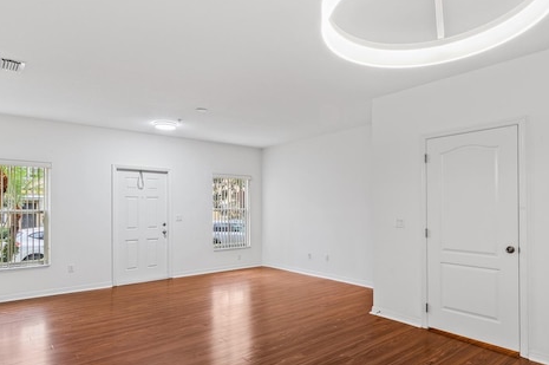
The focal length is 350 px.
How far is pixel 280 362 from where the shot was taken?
3.02 metres

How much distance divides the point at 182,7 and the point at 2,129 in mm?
4444

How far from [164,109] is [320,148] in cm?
301

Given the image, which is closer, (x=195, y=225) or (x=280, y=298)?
(x=280, y=298)

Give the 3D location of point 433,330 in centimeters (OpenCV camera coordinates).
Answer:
(174, 161, 364)

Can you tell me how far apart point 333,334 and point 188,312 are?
201 cm

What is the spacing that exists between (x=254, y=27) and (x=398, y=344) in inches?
123

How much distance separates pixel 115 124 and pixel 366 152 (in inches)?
166

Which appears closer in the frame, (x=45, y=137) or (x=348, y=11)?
(x=348, y=11)

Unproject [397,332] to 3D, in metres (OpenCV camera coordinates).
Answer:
(1.33, 1.62, 3.63)

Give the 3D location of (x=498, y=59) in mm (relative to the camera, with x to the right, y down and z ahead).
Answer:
(2079, -1128, 3226)

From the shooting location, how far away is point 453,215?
11.7 feet

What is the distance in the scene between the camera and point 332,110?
5.14m

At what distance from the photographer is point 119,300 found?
210 inches

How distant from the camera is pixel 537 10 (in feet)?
7.15

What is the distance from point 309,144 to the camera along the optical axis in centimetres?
715

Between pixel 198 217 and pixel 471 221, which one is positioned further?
pixel 198 217

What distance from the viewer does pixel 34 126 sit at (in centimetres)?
576

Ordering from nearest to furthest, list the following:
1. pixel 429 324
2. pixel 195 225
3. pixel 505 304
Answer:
1. pixel 505 304
2. pixel 429 324
3. pixel 195 225

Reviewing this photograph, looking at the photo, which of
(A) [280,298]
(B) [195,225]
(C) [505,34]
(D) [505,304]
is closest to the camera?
(C) [505,34]

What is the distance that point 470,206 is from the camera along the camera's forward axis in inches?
136

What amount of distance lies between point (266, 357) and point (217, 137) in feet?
15.9

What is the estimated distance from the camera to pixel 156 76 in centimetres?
389
